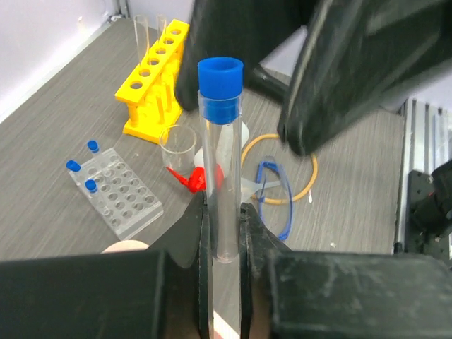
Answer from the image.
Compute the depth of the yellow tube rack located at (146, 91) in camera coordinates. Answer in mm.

496 mm, roughly.

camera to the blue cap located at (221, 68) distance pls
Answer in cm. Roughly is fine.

Approximately 9 cm.

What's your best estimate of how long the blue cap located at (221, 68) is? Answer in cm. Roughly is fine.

Approximately 2 cm.

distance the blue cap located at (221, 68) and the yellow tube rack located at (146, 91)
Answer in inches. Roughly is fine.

Estimated: 17 in.

